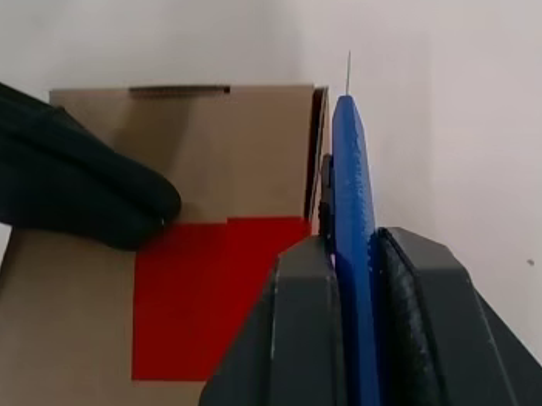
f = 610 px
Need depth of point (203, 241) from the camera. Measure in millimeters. 168
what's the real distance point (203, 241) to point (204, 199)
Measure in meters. 0.013
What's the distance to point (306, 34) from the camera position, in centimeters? 28.8
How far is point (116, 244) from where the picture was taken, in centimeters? 16.6
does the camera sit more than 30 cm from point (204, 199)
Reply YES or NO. NO
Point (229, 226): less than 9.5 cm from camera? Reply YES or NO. NO
